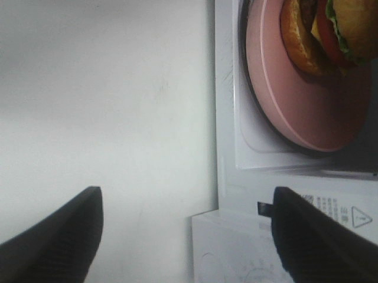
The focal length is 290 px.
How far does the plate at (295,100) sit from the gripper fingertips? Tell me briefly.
The distance separating the plate at (295,100) from the fingertips is 240mm.
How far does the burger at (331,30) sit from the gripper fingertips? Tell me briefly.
The distance separating the burger at (331,30) from the fingertips is 230mm.
